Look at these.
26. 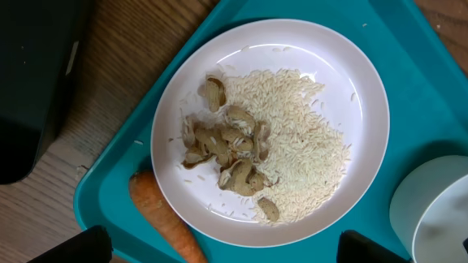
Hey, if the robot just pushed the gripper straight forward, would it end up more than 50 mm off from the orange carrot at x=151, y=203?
yep
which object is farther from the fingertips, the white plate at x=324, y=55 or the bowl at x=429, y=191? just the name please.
the bowl
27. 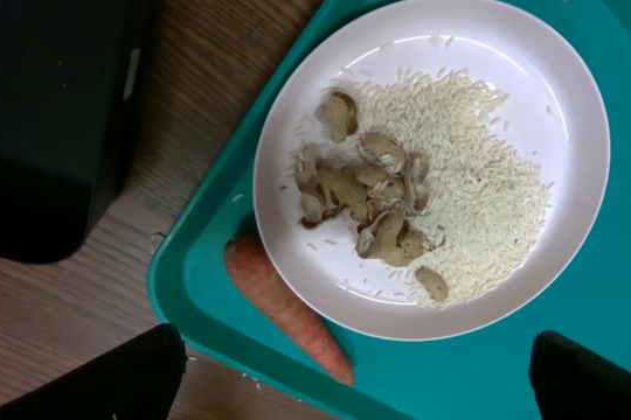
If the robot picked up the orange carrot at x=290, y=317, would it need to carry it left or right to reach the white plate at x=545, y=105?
right
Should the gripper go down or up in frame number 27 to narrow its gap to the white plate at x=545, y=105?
up
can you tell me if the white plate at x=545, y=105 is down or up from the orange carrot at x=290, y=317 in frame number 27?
up
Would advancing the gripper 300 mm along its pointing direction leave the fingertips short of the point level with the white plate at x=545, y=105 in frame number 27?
nope
